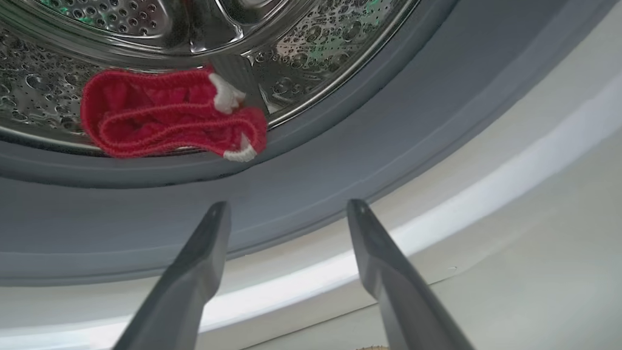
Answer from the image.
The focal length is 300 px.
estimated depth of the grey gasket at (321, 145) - 6 inches
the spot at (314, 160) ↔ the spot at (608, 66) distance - 5 inches
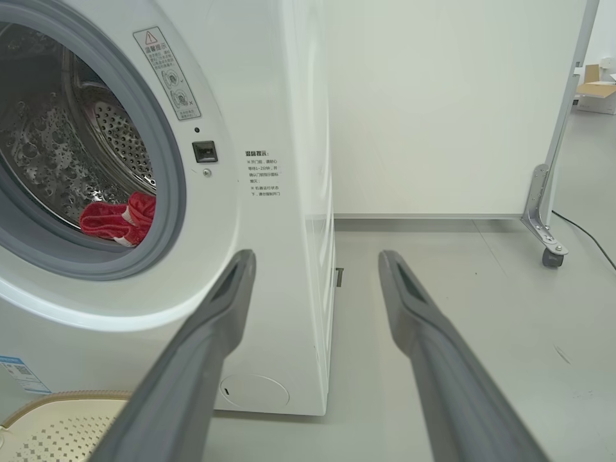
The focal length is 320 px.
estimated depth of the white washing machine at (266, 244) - 12 inches
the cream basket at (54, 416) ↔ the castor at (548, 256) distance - 41 inches
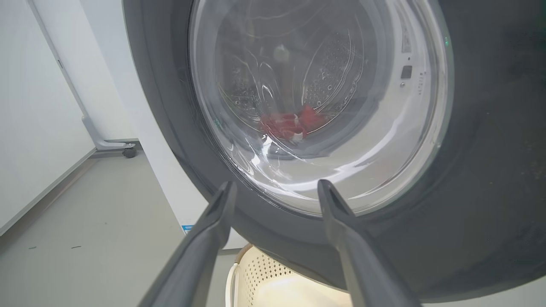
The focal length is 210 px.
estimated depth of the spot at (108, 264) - 21 inches
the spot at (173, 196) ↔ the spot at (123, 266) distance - 12 inches
